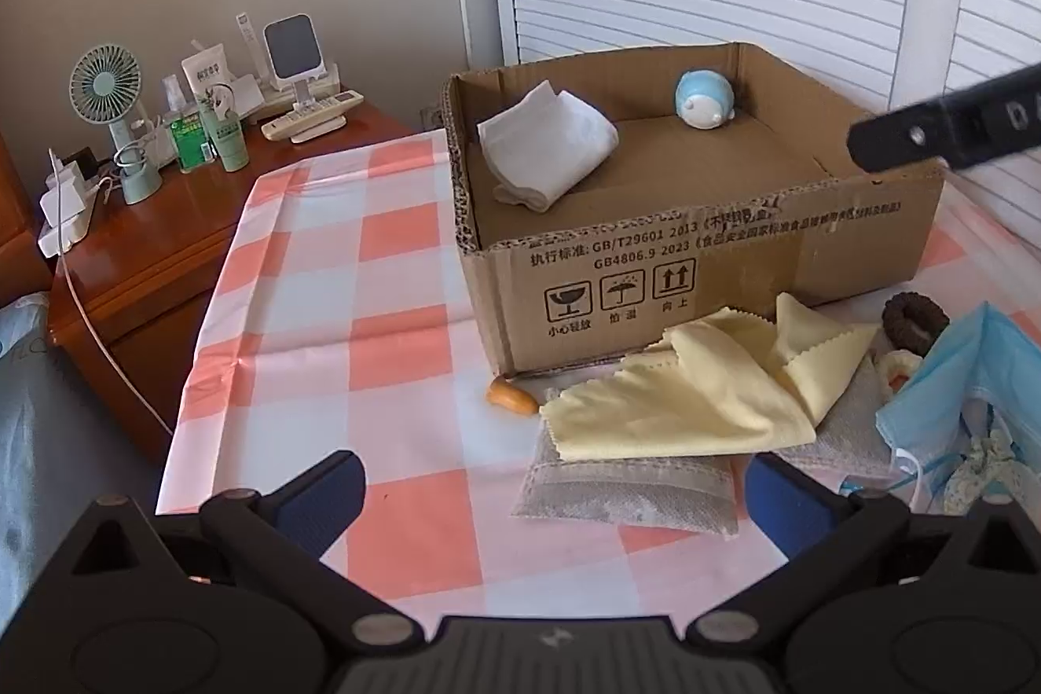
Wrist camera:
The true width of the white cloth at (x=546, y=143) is 6.5 centimetres.
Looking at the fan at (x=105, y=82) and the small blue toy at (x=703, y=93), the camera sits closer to the small blue toy.
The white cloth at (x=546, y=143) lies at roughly 37.4 centimetres from the camera.
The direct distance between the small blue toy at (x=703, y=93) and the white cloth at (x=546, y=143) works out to 13.8 centimetres.
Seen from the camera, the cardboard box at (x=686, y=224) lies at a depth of 24.0 centimetres.
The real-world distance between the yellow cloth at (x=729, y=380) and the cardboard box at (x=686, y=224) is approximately 6.8 centimetres.
